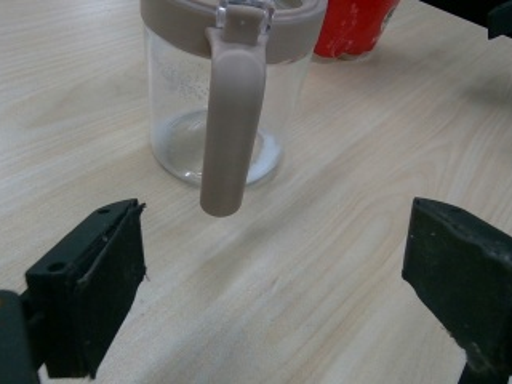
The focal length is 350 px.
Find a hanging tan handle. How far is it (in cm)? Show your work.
Pixel: (229, 120)
Edges: (209, 104), (261, 110)
Span in the image = √((261 − 209)² + (110 − 104)²) = 52 px
Real span ≈ 1.8 cm
Distance = focal length × real span ÷ span in the image = 350 × 1.8 ÷ 52 = 12.1 cm
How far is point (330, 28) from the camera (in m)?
0.280
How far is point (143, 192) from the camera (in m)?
0.176
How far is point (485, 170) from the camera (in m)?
0.242
